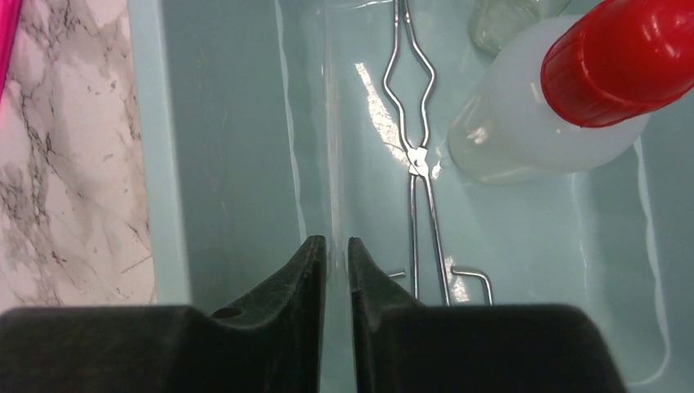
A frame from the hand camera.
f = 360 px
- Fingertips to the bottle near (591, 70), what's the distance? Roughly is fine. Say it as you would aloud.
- four inches
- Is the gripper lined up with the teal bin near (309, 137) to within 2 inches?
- yes
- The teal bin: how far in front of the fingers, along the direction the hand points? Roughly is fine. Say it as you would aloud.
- four inches
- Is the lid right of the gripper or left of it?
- right
